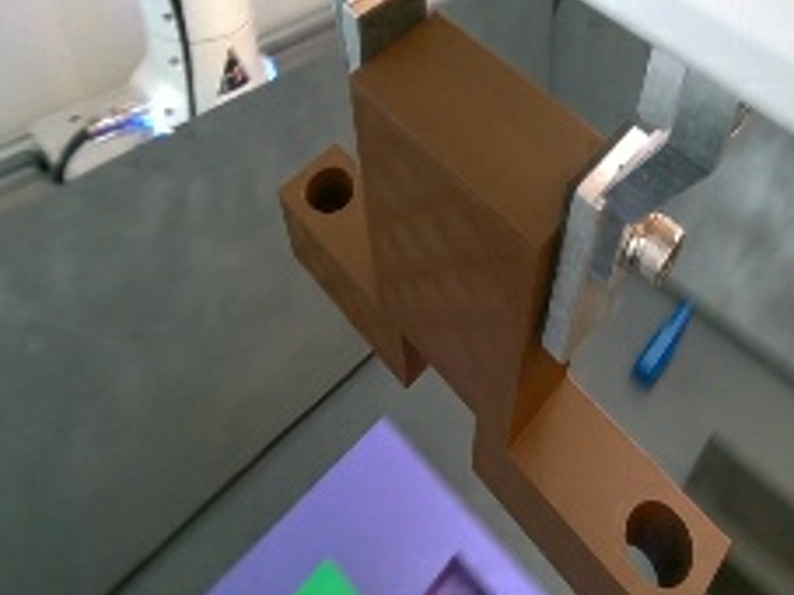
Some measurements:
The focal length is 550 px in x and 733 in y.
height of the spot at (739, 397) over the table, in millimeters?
0

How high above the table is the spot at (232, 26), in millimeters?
137

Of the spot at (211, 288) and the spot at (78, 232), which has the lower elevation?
spot at (211, 288)

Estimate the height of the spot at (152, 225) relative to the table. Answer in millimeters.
135

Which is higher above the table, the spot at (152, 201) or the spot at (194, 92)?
spot at (152, 201)

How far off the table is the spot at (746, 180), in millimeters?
85

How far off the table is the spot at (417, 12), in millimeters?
335

